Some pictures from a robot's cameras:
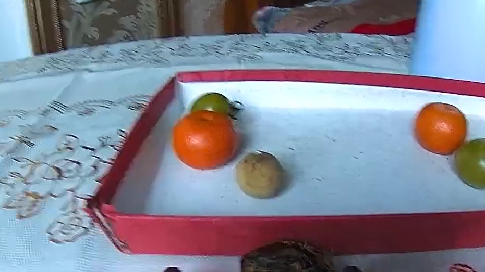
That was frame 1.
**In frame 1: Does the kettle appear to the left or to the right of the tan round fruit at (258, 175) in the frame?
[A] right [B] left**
A

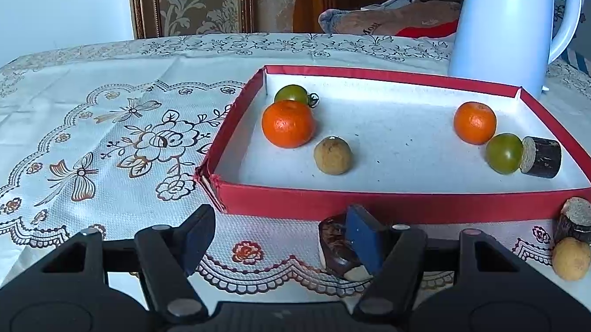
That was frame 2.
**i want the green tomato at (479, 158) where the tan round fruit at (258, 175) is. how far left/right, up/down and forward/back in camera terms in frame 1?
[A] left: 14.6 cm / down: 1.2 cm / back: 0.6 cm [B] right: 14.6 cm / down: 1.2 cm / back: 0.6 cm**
A

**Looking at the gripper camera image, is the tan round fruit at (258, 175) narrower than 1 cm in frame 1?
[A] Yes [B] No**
B

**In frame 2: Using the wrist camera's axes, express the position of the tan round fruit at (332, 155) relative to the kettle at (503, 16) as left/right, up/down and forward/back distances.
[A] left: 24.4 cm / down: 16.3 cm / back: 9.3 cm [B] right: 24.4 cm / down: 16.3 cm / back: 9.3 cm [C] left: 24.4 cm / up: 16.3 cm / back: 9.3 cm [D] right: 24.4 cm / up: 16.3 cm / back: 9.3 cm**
A

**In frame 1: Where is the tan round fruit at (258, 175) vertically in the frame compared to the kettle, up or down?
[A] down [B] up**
A

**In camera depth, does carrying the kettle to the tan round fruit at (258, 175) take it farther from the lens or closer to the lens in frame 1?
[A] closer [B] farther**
A

